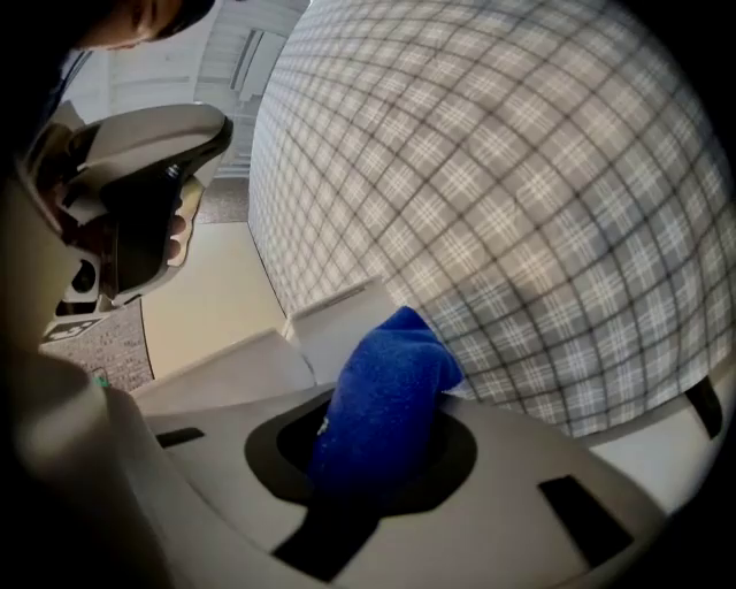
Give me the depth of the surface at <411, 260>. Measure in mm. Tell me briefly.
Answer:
The z-distance from the camera to the surface at <411, 260> is 305mm.
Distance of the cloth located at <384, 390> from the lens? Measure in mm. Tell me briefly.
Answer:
The cloth located at <384, 390> has a depth from the camera of 70mm.
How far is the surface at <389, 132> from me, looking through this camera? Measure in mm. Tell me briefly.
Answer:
The surface at <389, 132> is at a depth of 248mm.
